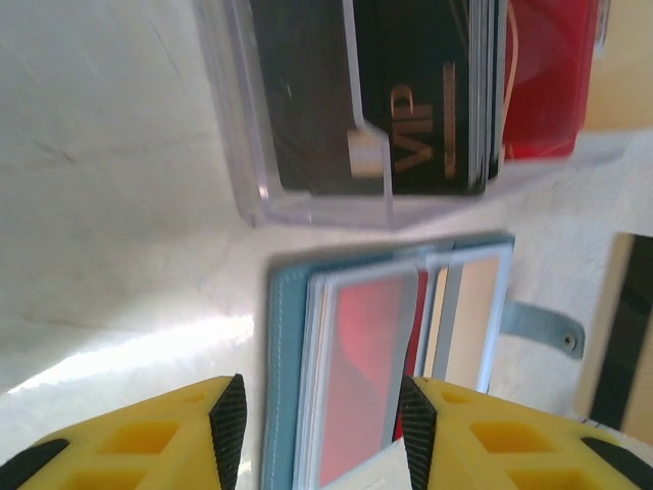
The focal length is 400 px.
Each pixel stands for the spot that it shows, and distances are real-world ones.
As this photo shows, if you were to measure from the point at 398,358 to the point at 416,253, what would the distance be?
0.047 metres

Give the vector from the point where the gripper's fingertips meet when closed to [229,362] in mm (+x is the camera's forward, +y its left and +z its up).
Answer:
(42, 32, -4)

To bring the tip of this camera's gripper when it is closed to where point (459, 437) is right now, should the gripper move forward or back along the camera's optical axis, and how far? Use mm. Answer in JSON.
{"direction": "back", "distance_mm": 30}

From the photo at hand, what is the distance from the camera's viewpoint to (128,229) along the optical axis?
0.347 feet

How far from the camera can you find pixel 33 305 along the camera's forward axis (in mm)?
96

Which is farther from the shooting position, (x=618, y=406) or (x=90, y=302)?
(x=618, y=406)

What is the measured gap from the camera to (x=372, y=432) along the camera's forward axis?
17.7cm

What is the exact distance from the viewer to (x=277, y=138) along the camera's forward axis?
11.7cm

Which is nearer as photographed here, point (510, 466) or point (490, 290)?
point (510, 466)

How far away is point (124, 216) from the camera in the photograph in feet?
0.343

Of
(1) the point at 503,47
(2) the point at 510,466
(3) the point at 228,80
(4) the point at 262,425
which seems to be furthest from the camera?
(4) the point at 262,425

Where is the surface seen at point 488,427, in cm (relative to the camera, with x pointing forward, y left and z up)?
(6.9, -2.9, -3.1)

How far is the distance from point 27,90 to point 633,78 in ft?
0.514

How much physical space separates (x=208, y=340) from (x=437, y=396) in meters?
0.078

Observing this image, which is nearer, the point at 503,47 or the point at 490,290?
the point at 503,47

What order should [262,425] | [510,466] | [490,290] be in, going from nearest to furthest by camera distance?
[510,466] → [262,425] → [490,290]

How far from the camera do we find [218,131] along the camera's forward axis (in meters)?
0.114

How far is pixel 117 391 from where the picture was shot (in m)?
0.114

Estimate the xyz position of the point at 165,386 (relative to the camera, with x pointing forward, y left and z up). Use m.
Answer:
(0.123, 0.048, -0.043)

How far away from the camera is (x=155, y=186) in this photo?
0.352ft

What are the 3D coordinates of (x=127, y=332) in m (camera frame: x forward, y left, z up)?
(0.112, 0.054, -0.024)

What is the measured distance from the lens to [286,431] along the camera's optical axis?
0.149 metres

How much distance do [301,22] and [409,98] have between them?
34mm

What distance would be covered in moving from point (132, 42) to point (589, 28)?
0.113m

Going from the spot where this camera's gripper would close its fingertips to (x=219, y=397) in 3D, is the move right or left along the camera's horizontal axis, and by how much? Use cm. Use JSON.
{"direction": "left", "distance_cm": 2.0}

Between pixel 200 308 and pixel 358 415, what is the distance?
8.6cm

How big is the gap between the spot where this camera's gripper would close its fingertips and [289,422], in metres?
0.065
